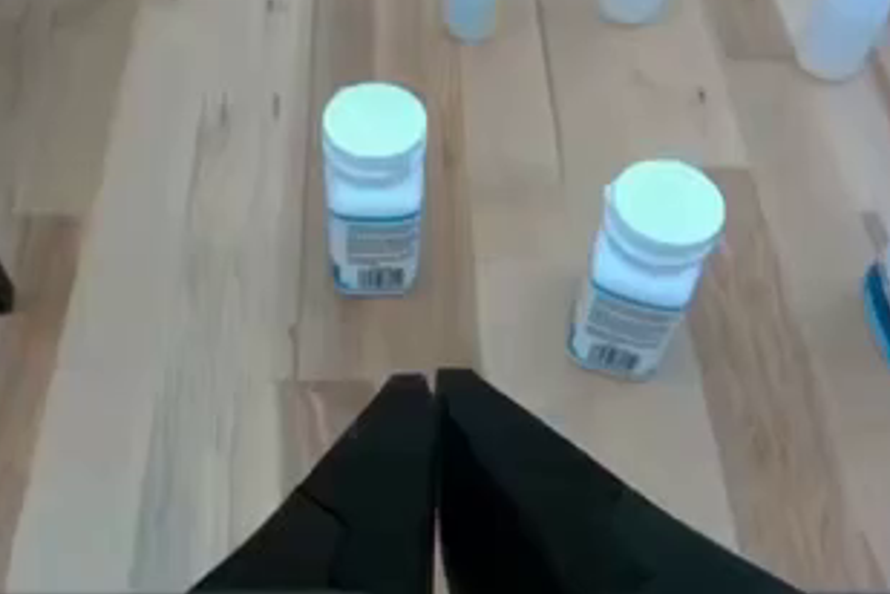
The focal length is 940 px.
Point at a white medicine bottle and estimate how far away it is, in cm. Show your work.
Location: (375, 122)
Edges: (326, 188), (421, 188)
Span in the image = 421 - 326 = 95 px
Real span: about 3.6 cm
Distance from the camera = focal length * real span / span in the image = 940 * 3.6 / 95 = 35.6 cm
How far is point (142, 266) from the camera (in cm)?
41.4
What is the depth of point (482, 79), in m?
0.482
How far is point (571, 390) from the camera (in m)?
0.376
